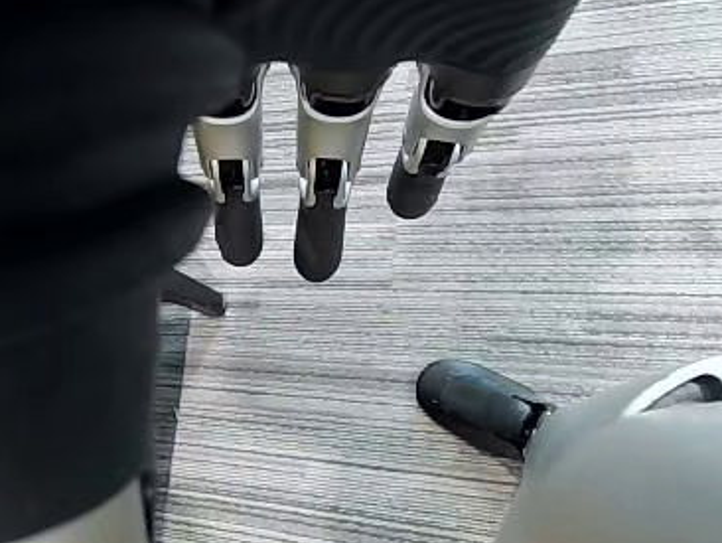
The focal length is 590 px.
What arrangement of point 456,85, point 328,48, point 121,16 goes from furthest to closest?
point 456,85 → point 328,48 → point 121,16

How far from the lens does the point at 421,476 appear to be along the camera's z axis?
552 millimetres

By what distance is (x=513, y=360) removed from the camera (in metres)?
0.560

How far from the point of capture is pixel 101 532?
0.191ft

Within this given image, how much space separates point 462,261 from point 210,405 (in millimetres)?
296

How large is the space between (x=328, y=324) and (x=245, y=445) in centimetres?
14.9

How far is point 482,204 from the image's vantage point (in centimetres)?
59.8

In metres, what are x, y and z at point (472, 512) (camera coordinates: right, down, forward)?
(0.096, 0.212, 0.536)

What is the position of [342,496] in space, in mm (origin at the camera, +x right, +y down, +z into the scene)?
(-19, 213, 563)

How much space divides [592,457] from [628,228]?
452 mm

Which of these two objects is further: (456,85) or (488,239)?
(488,239)

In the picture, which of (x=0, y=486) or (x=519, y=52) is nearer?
(x=0, y=486)

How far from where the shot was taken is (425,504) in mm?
546

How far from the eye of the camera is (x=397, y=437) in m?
0.564

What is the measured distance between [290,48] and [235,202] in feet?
0.246

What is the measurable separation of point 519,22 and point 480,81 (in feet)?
0.083

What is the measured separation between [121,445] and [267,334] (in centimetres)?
56.3

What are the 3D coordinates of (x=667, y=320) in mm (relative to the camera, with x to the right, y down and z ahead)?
(254, 42, 540)

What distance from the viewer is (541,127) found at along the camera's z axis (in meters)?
0.603

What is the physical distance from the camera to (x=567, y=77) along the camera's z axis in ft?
1.996

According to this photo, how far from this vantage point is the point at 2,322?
0.045 metres

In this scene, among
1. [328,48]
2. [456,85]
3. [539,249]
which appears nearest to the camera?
[328,48]

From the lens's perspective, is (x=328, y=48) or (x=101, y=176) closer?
(x=101, y=176)
